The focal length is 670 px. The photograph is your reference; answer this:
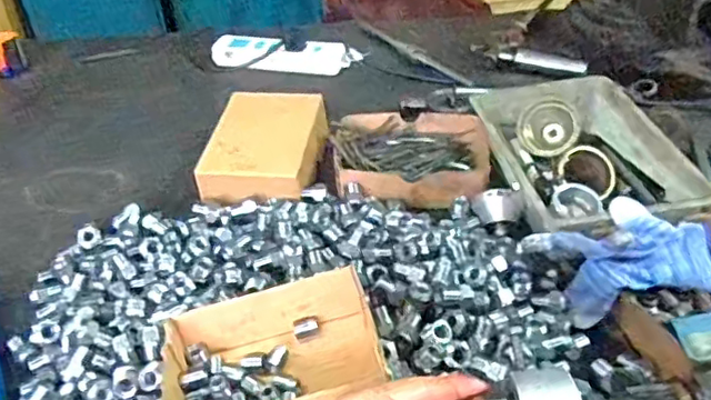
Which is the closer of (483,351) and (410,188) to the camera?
(483,351)

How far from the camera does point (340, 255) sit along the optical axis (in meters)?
0.639

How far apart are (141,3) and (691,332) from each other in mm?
2123

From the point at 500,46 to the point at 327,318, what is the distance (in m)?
0.615

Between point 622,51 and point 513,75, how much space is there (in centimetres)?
18.1

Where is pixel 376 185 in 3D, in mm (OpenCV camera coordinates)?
(22, -16, 727)

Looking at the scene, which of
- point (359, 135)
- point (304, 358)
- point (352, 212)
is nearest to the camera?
point (304, 358)

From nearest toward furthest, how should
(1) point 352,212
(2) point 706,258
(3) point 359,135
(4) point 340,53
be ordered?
(2) point 706,258 < (1) point 352,212 < (3) point 359,135 < (4) point 340,53

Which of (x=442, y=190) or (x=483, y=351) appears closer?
(x=483, y=351)

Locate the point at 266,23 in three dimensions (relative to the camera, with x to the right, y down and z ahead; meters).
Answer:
(-0.306, -0.603, 2.259)

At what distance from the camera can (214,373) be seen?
1.679ft

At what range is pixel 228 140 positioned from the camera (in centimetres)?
75.2

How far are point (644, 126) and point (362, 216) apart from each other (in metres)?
0.332

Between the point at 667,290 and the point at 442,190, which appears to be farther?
the point at 442,190

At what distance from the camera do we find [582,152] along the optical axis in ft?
2.361

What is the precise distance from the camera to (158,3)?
225.1 cm

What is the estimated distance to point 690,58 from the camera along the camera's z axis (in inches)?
39.04

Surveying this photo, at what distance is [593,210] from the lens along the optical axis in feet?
2.189

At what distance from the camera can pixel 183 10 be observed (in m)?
2.230

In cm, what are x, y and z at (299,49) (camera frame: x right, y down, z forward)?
(-8.6, -23.0, 101.0)

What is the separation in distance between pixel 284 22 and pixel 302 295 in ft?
6.023

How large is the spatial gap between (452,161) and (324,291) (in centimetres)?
29.8

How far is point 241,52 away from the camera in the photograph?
1.026 m
